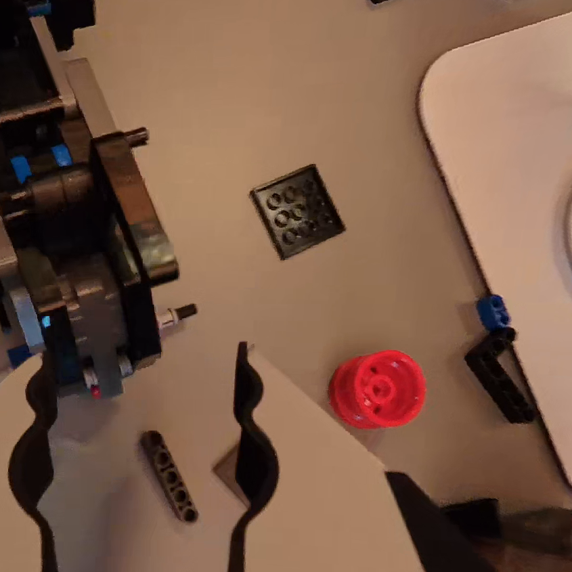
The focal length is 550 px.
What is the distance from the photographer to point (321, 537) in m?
0.078

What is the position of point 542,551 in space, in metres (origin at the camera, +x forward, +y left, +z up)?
(0.197, -0.084, -0.092)

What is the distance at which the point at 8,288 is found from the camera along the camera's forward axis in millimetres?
139

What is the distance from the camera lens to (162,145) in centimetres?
23.7

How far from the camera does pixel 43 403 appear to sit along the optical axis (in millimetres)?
104

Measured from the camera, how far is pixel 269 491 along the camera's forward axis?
0.087 metres

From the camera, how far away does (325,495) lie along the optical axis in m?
0.086

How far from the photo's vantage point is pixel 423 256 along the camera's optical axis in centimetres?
27.6

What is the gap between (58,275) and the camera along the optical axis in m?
0.150

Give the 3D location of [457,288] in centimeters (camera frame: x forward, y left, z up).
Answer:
(27.9, -7.1, -0.6)

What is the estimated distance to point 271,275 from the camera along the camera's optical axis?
0.794 feet
